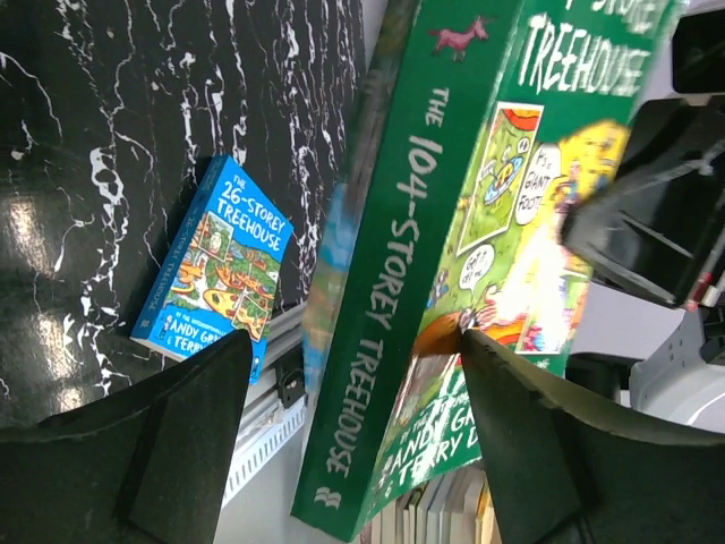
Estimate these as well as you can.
Depth reading at the spot at pixel (680, 77)? Give it in millimeters. Approx. 242 mm.
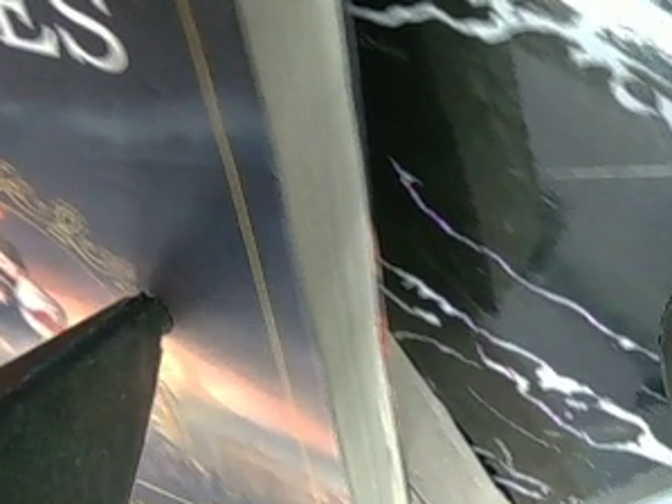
Depth reading at the spot at pixel (25, 5)? Give it in millimeters. Approx. 114 mm.
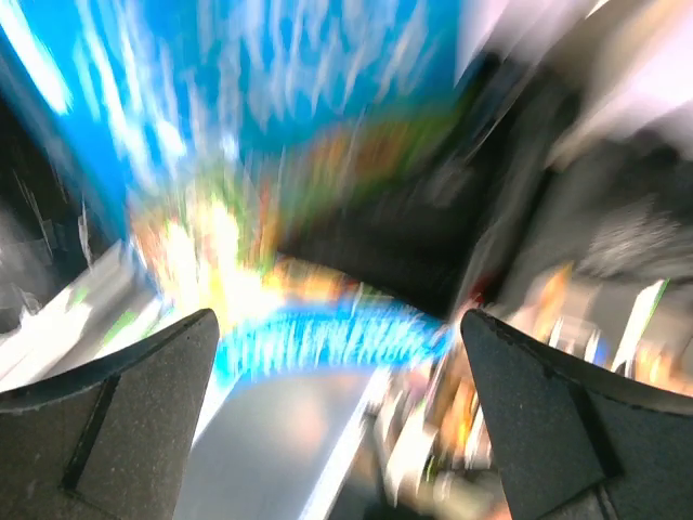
Depth reading at the spot at pixel (309, 371)? Give it in millimeters. Approx. 476 mm.
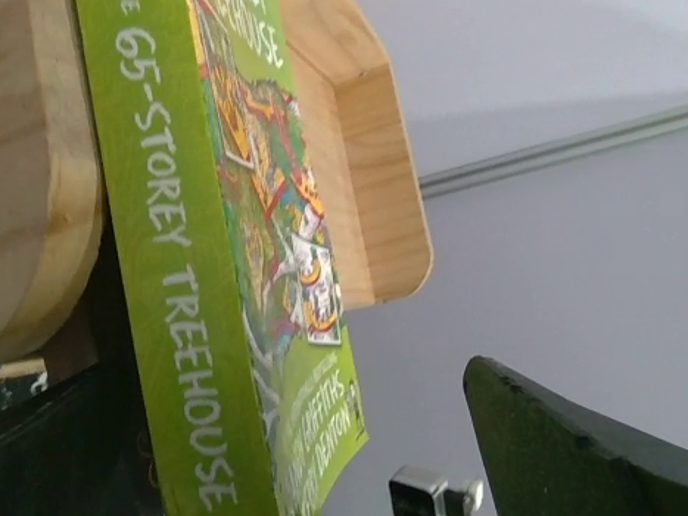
Depth reading at the spot at pixel (631, 173)? Give it in millimeters. Approx. 865 mm.
